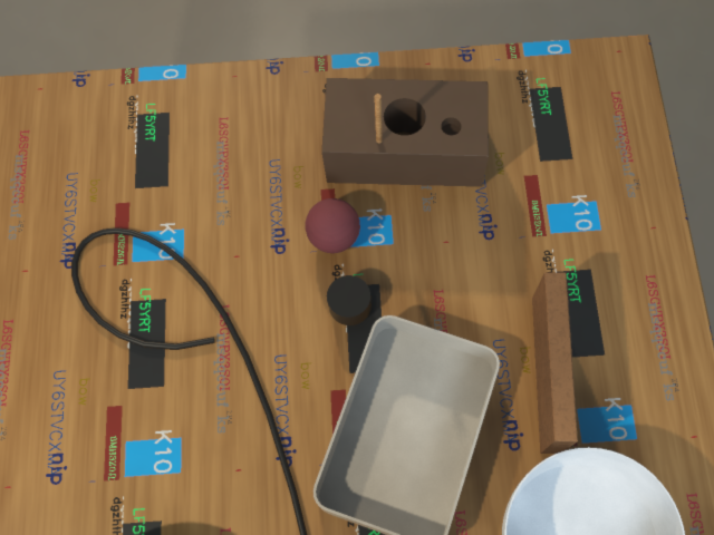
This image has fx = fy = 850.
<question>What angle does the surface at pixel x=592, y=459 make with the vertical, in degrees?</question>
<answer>~7 degrees</answer>
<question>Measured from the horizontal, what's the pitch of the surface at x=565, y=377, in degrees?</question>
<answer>~0 degrees</answer>
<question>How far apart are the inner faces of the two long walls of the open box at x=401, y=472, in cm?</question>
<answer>~9 cm</answer>
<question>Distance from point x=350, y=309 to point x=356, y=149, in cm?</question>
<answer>~12 cm</answer>
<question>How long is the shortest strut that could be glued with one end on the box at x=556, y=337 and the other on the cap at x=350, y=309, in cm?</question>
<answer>~12 cm</answer>
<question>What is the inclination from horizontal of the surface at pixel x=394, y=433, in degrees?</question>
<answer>~0 degrees</answer>
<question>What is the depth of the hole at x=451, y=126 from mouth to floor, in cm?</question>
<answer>~1 cm</answer>
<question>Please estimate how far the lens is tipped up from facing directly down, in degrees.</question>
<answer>~20 degrees</answer>
